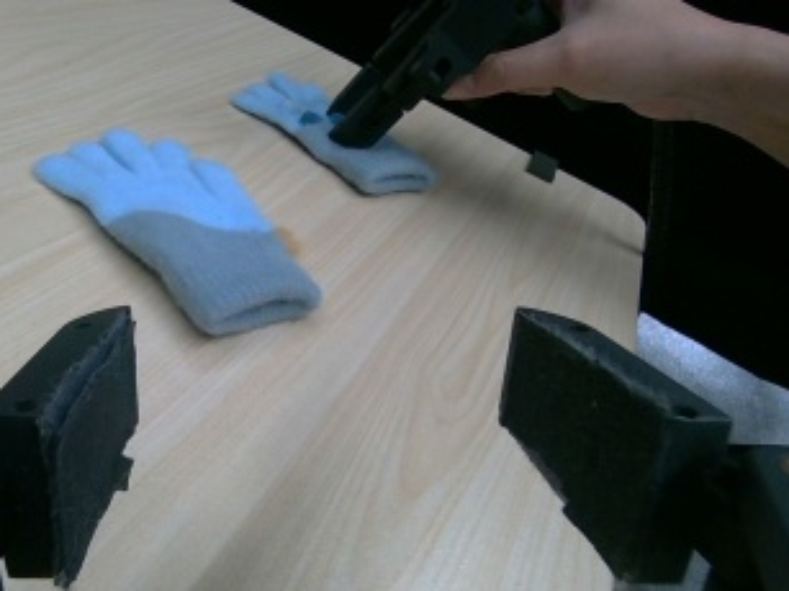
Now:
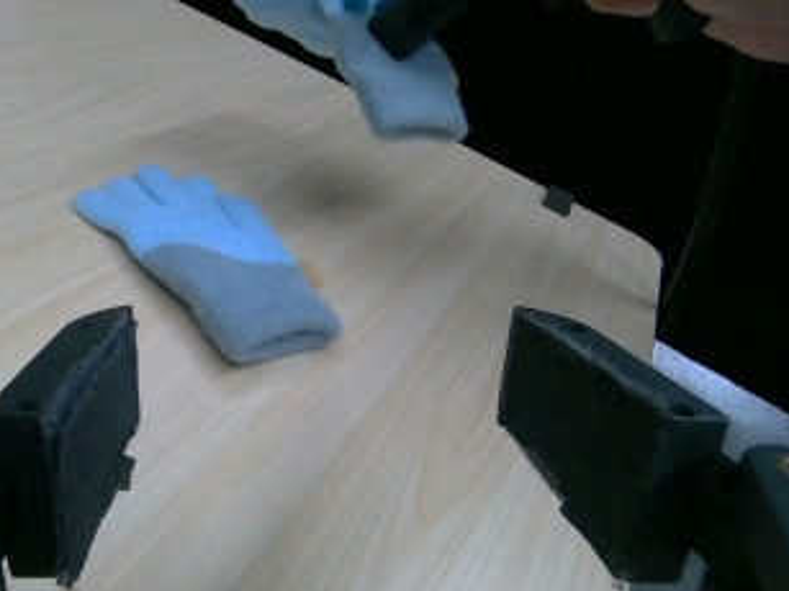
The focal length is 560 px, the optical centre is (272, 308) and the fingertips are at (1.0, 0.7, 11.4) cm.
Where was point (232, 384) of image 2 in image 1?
[206, 356]
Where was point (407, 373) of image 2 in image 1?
[389, 343]
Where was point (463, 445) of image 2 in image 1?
[448, 416]
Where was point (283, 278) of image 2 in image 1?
[260, 246]
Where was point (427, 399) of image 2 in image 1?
[411, 369]
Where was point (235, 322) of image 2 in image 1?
[208, 292]
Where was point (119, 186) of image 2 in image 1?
[85, 151]
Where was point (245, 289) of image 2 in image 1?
[219, 258]
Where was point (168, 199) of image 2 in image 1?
[137, 164]
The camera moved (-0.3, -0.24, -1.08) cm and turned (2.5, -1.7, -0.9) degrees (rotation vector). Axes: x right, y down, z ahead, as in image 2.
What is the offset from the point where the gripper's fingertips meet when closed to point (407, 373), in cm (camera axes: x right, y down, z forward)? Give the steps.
Same point in image 1: (389, 343)
Lens distortion: small
Without the rotation = (389, 343) rotated by (-2.5, 1.7, 0.9) degrees = (406, 370)
Disparity in y = 370 - 373 = -3 px, too small to triangulate
Depth ≈ 23.8 cm
Right of the camera = (x - centre x) · depth / focal length = (407 - 272) · 23.8 / 560 = 5.7 cm
Down from the camera = (y - centre y) · depth / focal length = (373 - 308) · 23.8 / 560 = 2.8 cm
Offset = (right, down, depth) - fingertips = (5.7, 2.8, 23.8) - (1.0, 0.7, 11.4) = (4.7, 2.1, 12.4) cm
Between the fingers? no
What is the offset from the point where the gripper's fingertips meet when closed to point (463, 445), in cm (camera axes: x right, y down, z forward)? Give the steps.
Same point in image 1: (448, 416)
Lens distortion: small
Without the rotation = (448, 416) rotated by (-2.5, 1.7, 0.9) degrees = (466, 446)
Disparity in x = 466 - 463 = 3 px, too small to triangulate
Depth ≈ 21.6 cm
Right of the camera = (x - centre x) · depth / focal length = (463 - 272) · 21.6 / 560 = 7.4 cm
Down from the camera = (y - centre y) · depth / focal length = (445 - 308) · 21.6 / 560 = 5.3 cm
Offset = (right, down, depth) - fingertips = (7.4, 5.3, 21.6) - (1.0, 0.7, 11.4) = (6.4, 4.6, 10.2) cm
Between the fingers? no
